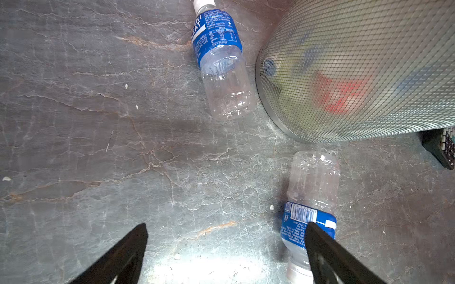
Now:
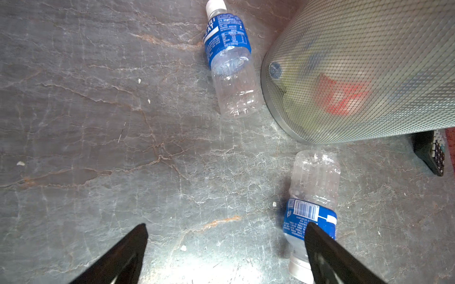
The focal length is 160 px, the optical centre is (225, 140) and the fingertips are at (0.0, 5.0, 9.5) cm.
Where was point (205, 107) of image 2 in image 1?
[197, 110]
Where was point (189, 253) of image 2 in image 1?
[183, 261]
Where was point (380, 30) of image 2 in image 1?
[378, 22]
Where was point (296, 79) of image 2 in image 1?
[290, 77]
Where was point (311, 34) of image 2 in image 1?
[304, 28]
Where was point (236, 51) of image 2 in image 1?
[226, 49]
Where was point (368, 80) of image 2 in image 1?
[366, 78]
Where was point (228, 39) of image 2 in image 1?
[216, 37]
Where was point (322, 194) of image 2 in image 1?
[320, 197]
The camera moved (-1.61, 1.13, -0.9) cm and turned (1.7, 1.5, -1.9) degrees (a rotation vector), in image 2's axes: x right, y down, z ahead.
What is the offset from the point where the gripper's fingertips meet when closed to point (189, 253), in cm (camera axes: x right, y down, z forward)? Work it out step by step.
In image 1: (183, 261)
Lens distortion: small
With the camera's turn undone = (183, 261) rotated by (-1.7, -1.5, 1.9) degrees = (173, 268)
Parallax in x = 173 - 189 = -16 px
Pixels from centre = 173 - 225 = -52 px
Depth = (focal length · move right - pixels from centre · move ahead) / parallax = (160 · (-1.61) - (-52) · (-0.9)) / (-16) = (-257.6 - 46.8) / (-16) = -304.4 / (-16) = 19.0 cm
Right of the camera ≈ -4.4 cm
Down from the camera ≈ 12.6 cm
Offset = (right, down, depth) - fingertips = (-4.4, 12.6, 19.0) - (0.0, 5.0, 9.5) = (-4.4, 7.6, 9.5) cm
Would closing now pinch that exact spot? no
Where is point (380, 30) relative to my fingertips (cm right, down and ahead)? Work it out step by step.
In image 1: (378, 22)
Lens distortion: small
With the camera's turn undone = (378, 22) rotated by (-1.7, -1.5, 1.9) degrees = (371, 37)
Parallax in x = 371 - 380 = -9 px, too small to triangulate
Depth ≈ 14.0 cm
Right of the camera ≈ 13.7 cm
Down from the camera ≈ -9.2 cm
Offset = (right, down, depth) - fingertips = (13.7, -9.2, 14.0) - (0.0, 5.0, 9.5) = (13.7, -14.2, 4.5) cm
Would closing now pinch that exact spot? no
